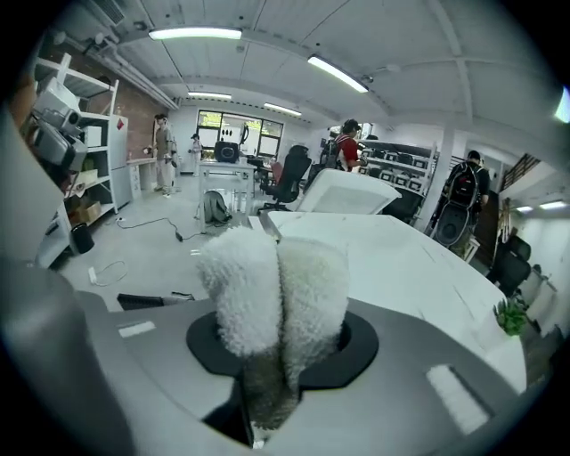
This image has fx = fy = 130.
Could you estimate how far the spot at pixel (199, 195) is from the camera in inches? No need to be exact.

50 in, roughly.

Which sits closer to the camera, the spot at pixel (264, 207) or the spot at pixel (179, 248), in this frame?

The spot at pixel (179, 248) is nearer.

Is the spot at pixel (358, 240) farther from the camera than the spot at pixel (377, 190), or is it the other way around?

I'd go with the spot at pixel (377, 190).

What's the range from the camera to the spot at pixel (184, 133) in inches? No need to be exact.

Its depth is about 149 in.

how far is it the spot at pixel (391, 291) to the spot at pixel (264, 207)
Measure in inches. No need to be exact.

Around 95 in, point to point.

